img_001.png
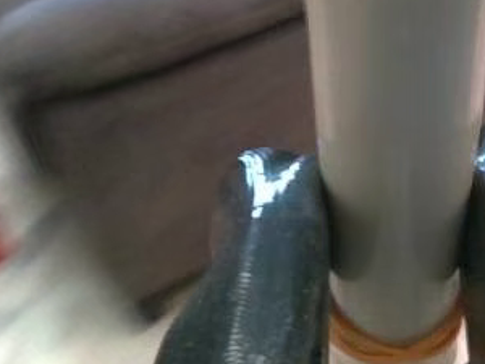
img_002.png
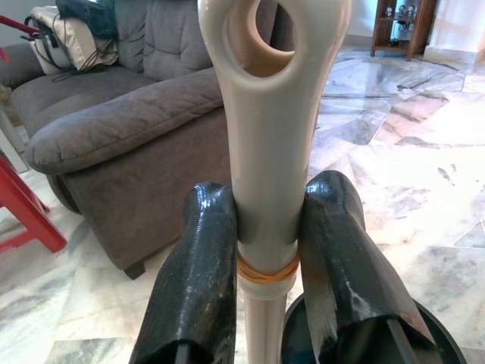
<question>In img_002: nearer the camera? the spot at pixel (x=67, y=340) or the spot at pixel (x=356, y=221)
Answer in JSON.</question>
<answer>{"answer": "spot at pixel (x=356, y=221)"}</answer>
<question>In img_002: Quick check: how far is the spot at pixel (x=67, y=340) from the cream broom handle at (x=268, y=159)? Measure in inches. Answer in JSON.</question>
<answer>{"answer_in": 39.5}</answer>
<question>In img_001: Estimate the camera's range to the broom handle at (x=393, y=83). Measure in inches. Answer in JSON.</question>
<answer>{"answer_in": 2.8}</answer>
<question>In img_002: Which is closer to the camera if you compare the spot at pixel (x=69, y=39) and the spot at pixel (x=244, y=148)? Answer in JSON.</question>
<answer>{"answer": "spot at pixel (x=244, y=148)"}</answer>
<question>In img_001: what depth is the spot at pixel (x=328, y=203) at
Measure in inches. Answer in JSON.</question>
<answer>{"answer_in": 3.4}</answer>
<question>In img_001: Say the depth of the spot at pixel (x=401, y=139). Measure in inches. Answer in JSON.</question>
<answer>{"answer_in": 3.0}</answer>
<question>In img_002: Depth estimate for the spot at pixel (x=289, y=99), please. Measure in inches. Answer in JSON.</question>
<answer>{"answer_in": 2.5}</answer>
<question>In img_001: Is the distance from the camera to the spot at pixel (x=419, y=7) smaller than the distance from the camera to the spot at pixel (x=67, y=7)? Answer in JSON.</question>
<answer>{"answer": true}</answer>
